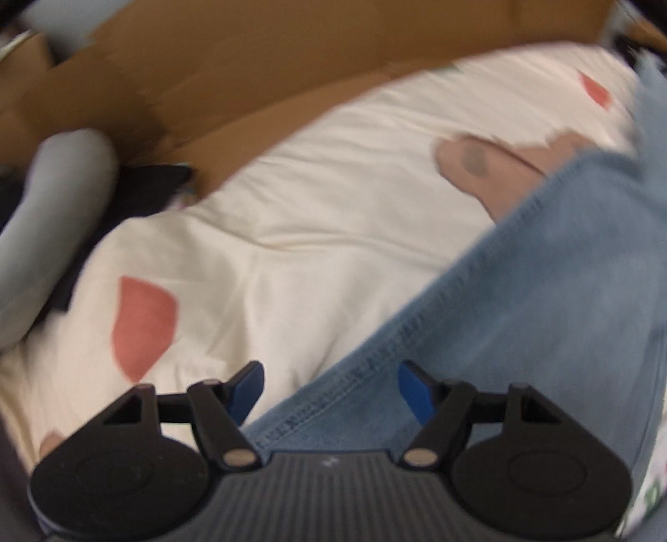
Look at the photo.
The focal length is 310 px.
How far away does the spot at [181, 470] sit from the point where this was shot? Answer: 56 mm
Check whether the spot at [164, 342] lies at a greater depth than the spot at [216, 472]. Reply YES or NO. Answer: YES
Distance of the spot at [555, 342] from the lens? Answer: 169 mm
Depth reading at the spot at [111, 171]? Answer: 233 mm
